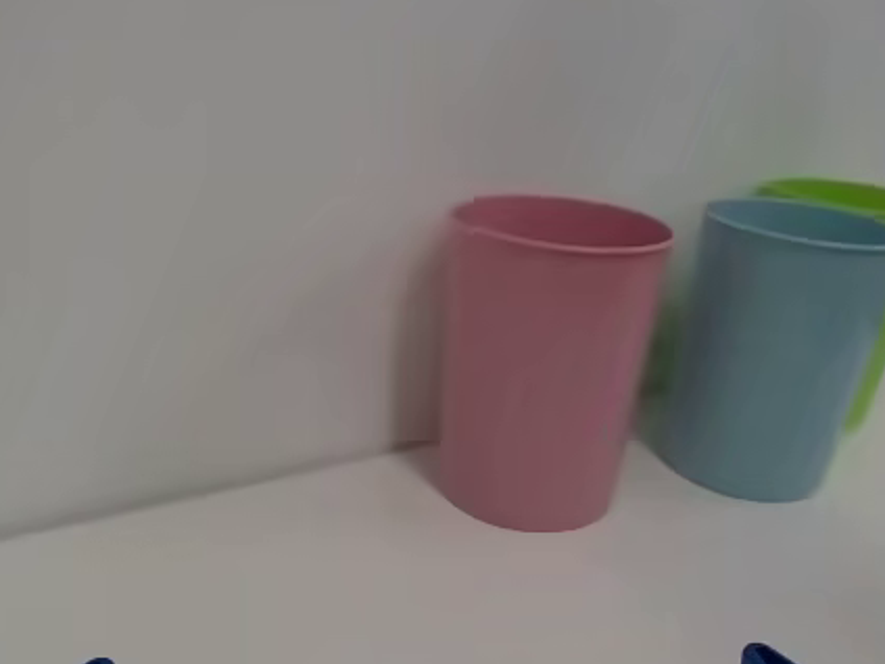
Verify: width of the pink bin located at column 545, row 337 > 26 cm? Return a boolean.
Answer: False
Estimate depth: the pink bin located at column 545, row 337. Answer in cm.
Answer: It's roughly 55.4 cm from the lens.
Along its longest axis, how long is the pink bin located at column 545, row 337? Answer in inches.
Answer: Around 10.4 in long.
